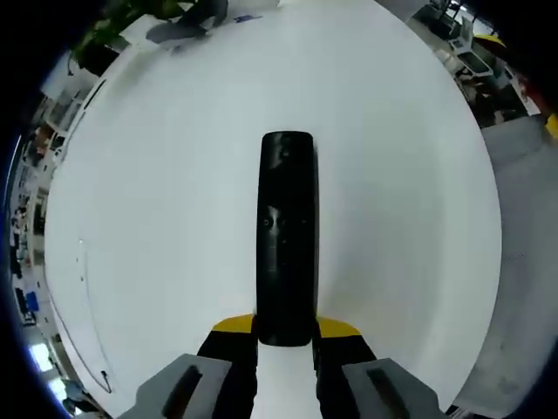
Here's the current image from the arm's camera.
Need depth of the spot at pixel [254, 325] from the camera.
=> The spot at pixel [254, 325] sits 9 centimeters from the camera.
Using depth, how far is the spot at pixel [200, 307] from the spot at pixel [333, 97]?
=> The distance of the spot at pixel [200, 307] from the spot at pixel [333, 97] is about 22 centimeters.
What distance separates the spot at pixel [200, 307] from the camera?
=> In camera coordinates, the spot at pixel [200, 307] has a depth of 13 centimeters.
